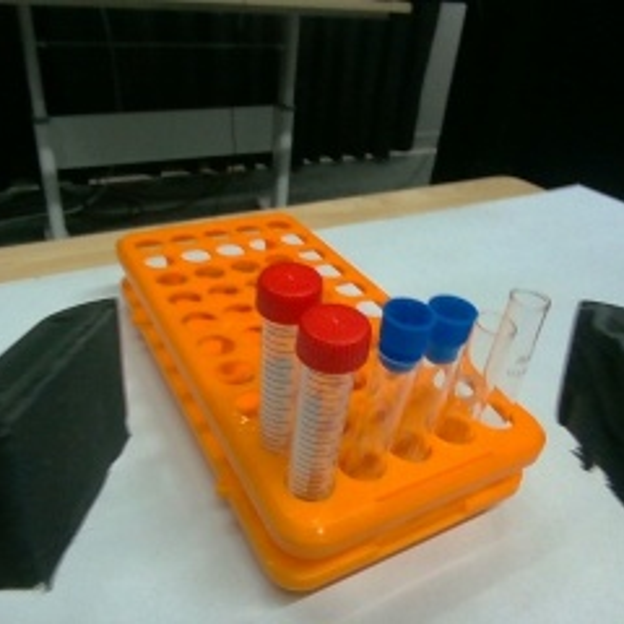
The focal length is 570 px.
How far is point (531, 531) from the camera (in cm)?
25.0
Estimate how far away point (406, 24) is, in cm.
239.1
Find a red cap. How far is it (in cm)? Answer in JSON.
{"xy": [334, 328], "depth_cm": 15.9}
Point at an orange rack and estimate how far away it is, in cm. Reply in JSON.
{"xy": [193, 263], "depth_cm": 33.4}
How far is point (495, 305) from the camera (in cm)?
41.5
